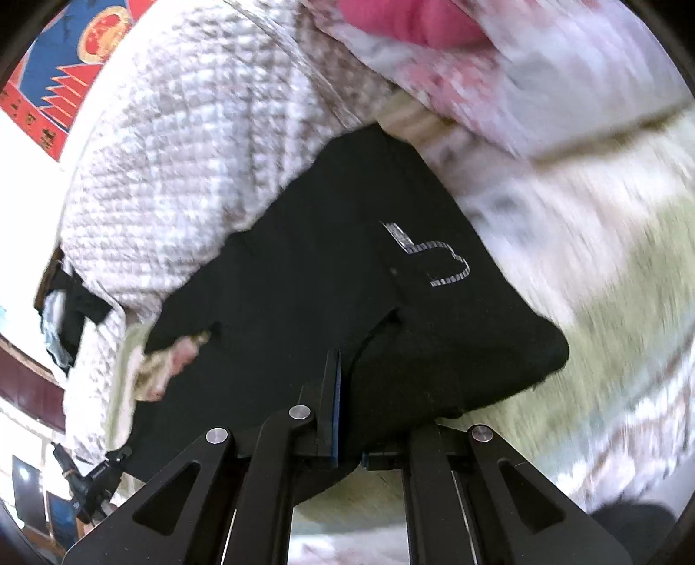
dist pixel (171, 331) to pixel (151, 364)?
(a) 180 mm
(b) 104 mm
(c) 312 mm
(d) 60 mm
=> (b)
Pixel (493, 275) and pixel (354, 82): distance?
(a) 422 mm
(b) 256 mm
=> (a)
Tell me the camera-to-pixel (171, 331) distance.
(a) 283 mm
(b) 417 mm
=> (b)
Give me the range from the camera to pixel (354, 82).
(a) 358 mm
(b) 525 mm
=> (a)
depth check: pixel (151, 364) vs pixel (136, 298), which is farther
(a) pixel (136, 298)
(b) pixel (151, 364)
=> (a)
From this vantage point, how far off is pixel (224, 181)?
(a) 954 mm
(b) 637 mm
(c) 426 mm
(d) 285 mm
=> (c)
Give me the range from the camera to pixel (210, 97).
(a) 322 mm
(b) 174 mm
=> (a)
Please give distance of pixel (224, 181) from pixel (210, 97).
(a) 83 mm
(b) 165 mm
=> (b)
